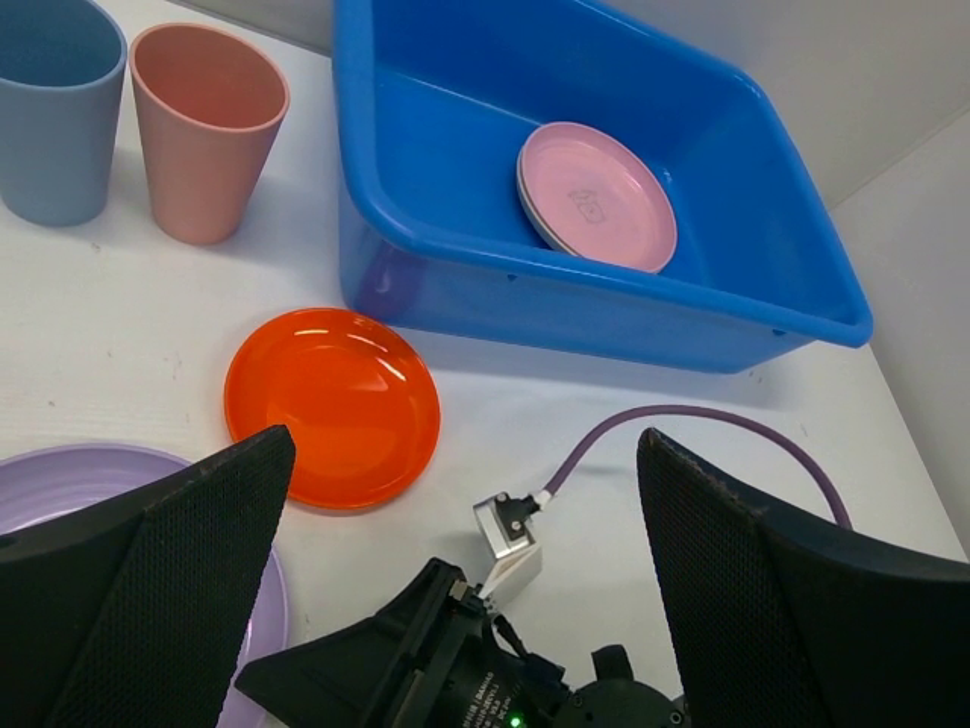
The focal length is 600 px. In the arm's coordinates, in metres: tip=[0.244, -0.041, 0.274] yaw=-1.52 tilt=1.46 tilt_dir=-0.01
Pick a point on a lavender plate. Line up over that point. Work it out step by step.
Lavender plate: pixel (46, 484)
Spot straight below the gripper: (270, 609)
Gap right in the picture: about -0.131 m
Gap up in the picture: about 0.051 m
Picture right, in the arm's axes = (cos(yaw), sin(yaw)) = (cos(-1.52), sin(-1.52)) = (0.051, -0.999)
Picture up, in the arm's axes = (-sin(yaw), cos(yaw)) = (0.999, 0.051)
Move = gap right * picture right + gap up * picture up = -0.131 * (0.051, -0.999) + 0.051 * (0.999, 0.051) = (0.044, 0.133) m
New position = tip + move = (0.244, -0.041) + (0.044, 0.133) = (0.288, 0.092) m
Distance to move = sqrt(0.044^2 + 0.133^2) = 0.140 m
Already lined up (within 0.02 m)? 0.140 >= 0.02, so no
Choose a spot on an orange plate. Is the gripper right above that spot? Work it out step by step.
Orange plate: pixel (325, 372)
Spot straight below the gripper: (270, 609)
Gap right in the picture: about 0.006 m
Gap up in the picture: about 0.160 m
Picture right, in the arm's axes = (cos(yaw), sin(yaw)) = (cos(-1.52), sin(-1.52)) = (0.051, -0.999)
Picture up, in the arm's axes = (-sin(yaw), cos(yaw)) = (0.999, 0.051)
Move = gap right * picture right + gap up * picture up = 0.006 * (0.051, -0.999) + 0.160 * (0.999, 0.051) = (0.160, 0.002) m
New position = tip + move = (0.244, -0.041) + (0.160, 0.002) = (0.404, -0.039) m
Distance to move = sqrt(0.160^2 + 0.002^2) = 0.160 m
Lined up (within 0.02 m)? 0.160 >= 0.02, so no
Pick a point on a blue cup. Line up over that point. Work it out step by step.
Blue cup: pixel (62, 46)
Spot straight below the gripper: (270, 609)
Gap right in the picture: about -0.190 m
Gap up in the picture: about 0.276 m
Picture right, in the arm's axes = (cos(yaw), sin(yaw)) = (cos(-1.52), sin(-1.52)) = (0.051, -0.999)
Picture up, in the arm's axes = (-sin(yaw), cos(yaw)) = (0.999, 0.051)
Move = gap right * picture right + gap up * picture up = -0.190 * (0.051, -0.999) + 0.276 * (0.999, 0.051) = (0.266, 0.204) m
New position = tip + move = (0.244, -0.041) + (0.266, 0.204) = (0.510, 0.163) m
Distance to move = sqrt(0.266^2 + 0.204^2) = 0.335 m
Already lined up (within 0.02 m)? 0.335 >= 0.02, so no
